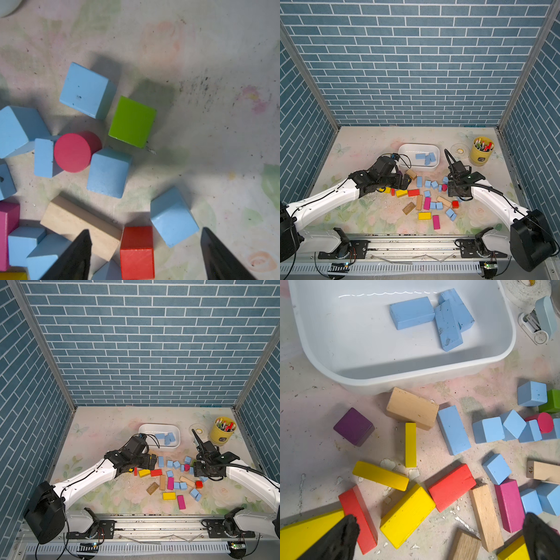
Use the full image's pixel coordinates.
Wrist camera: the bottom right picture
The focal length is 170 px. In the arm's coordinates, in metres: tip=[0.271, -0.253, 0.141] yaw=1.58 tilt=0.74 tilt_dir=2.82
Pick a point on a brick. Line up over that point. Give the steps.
Brick: at (452, 430)
Where the gripper would land: (411, 486)
Gap right in the image ≈ 0.052 m
Gap up in the image ≈ 0.065 m
Image right, in the arm's axes = (cos(yaw), sin(yaw)) = (cos(1.58), sin(1.58)) = (-0.009, 1.000)
Image up, in the arm's axes = (-sin(yaw), cos(yaw)) = (-1.000, -0.009)
Move = gap right × image right + gap up × image up = 0.052 × (-0.009, 1.000) + 0.065 × (-1.000, -0.009) = (-0.065, 0.051) m
New position = tip + move = (0.271, -0.253) + (-0.065, 0.051) = (0.206, -0.202) m
Distance to move = √((-0.065)² + 0.051²) = 0.083 m
Lined up already (within 0.02 m)? 0.083 ≥ 0.02, so no
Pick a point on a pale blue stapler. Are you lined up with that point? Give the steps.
Pale blue stapler: at (540, 320)
Where the gripper would land: (411, 486)
Gap right in the image ≈ 0.207 m
Gap up in the image ≈ 0.247 m
Image right, in the arm's axes = (cos(yaw), sin(yaw)) = (cos(1.58), sin(1.58)) = (-0.009, 1.000)
Image up, in the arm's axes = (-sin(yaw), cos(yaw)) = (-1.000, -0.009)
Move = gap right × image right + gap up × image up = 0.207 × (-0.009, 1.000) + 0.247 × (-1.000, -0.009) = (-0.249, 0.205) m
New position = tip + move = (0.271, -0.253) + (-0.249, 0.205) = (0.022, -0.048) m
Distance to move = √((-0.249)² + 0.205²) = 0.323 m
Lined up (within 0.02 m)? 0.323 ≥ 0.02, so no
